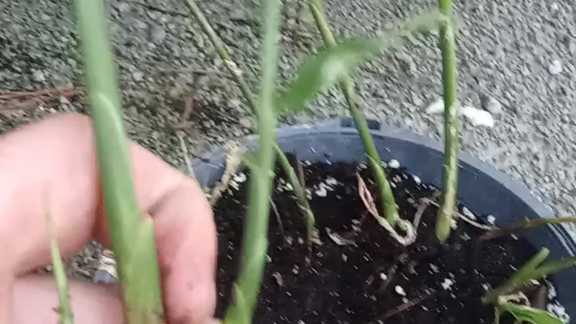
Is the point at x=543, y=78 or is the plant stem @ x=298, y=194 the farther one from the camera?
The point at x=543, y=78, it's more distant.

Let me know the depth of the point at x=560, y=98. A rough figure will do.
The point at x=560, y=98 sits about 83 cm away.

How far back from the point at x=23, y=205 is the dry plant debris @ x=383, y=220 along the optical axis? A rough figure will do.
10 cm more distance.

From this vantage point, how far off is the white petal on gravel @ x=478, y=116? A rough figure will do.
Close to 82 cm.

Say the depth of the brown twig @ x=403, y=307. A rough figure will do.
Close to 59 cm.

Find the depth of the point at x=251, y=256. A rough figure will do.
Around 43 cm.

